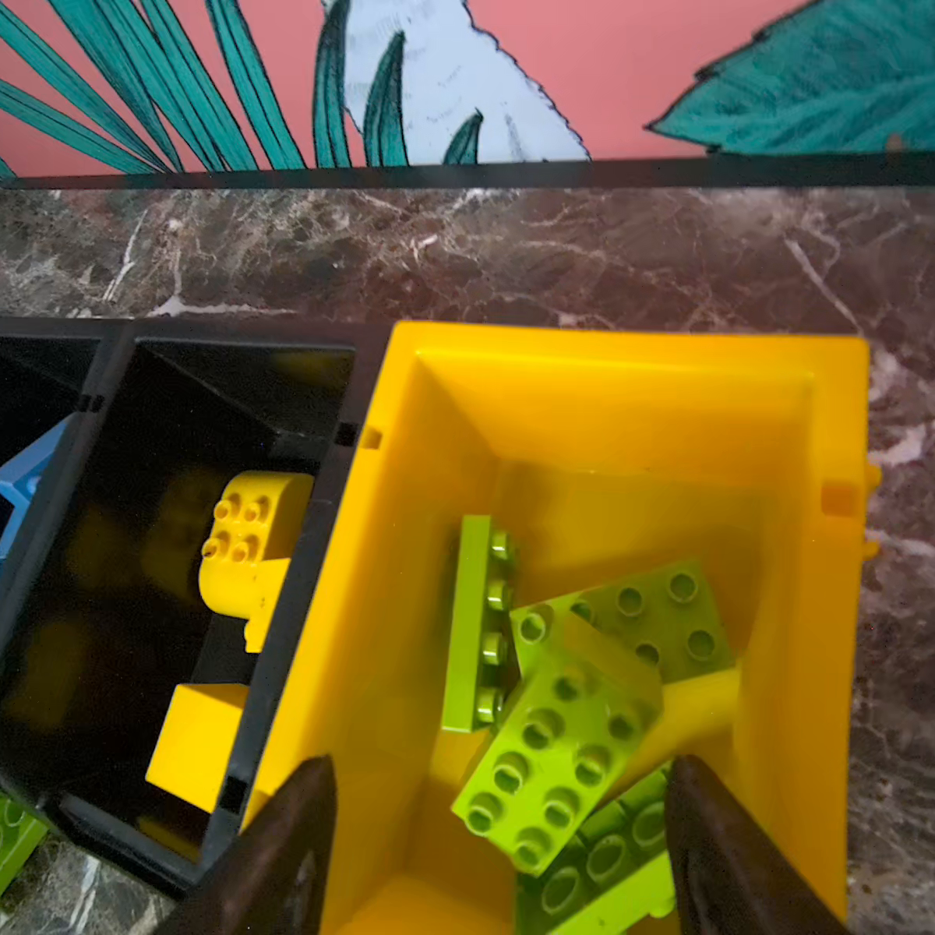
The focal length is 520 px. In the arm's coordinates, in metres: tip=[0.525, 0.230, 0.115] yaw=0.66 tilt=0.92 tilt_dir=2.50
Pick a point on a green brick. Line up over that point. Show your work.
Green brick: at (654, 608)
Where the gripper would land: (553, 765)
Error right in the image ≈ 0.029 m
Error up in the image ≈ 0.039 m
Image right, in the arm's axes = (cos(yaw), sin(yaw)) = (cos(0.66), sin(0.66)) = (0.790, 0.613)
Image up, in the arm's axes = (-sin(yaw), cos(yaw)) = (-0.613, 0.790)
Move = error right · image right + error up · image up = 0.029 · (0.790, 0.613) + 0.039 · (-0.613, 0.790) = (-0.001, 0.049) m
Target = tip + move = (0.525, 0.230) + (-0.001, 0.049) = (0.524, 0.279) m
Length of the move = √((-0.001)² + 0.049²) = 0.049 m
Lined up before the move (within 0.02 m)? 0.049 ≥ 0.02, so no
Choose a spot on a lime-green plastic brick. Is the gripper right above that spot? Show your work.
Lime-green plastic brick: at (582, 709)
Where the gripper would land: (553, 765)
Error right in the image ≈ 0.009 m
Error up in the image ≈ 0.013 m
Image right, in the arm's axes = (cos(yaw), sin(yaw)) = (cos(0.66), sin(0.66)) = (0.790, 0.613)
Image up, in the arm's axes = (-sin(yaw), cos(yaw)) = (-0.613, 0.790)
Move = error right · image right + error up · image up = 0.009 · (0.790, 0.613) + 0.013 · (-0.613, 0.790) = (-0.001, 0.016) m
Target = tip + move = (0.525, 0.230) + (-0.001, 0.016) = (0.524, 0.246) m
Length of the move = √((-0.001)² + 0.016²) = 0.016 m
Lined up (within 0.02 m)? 0.016 < 0.02, so yes
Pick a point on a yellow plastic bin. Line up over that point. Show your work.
Yellow plastic bin: at (639, 449)
Where the gripper would land: (553, 765)
Error right in the image ≈ 0.031 m
Error up in the image ≈ 0.085 m
Image right, in the arm's axes = (cos(yaw), sin(yaw)) = (cos(0.66), sin(0.66)) = (0.790, 0.613)
Image up, in the arm's axes = (-sin(yaw), cos(yaw)) = (-0.613, 0.790)
Move = error right · image right + error up · image up = 0.031 · (0.790, 0.613) + 0.085 · (-0.613, 0.790) = (-0.028, 0.086) m
Target = tip + move = (0.525, 0.230) + (-0.028, 0.086) = (0.497, 0.316) m
Length of the move = √((-0.028)² + 0.086²) = 0.090 m
Lined up before the move (within 0.02 m)? 0.090 ≥ 0.02, so no
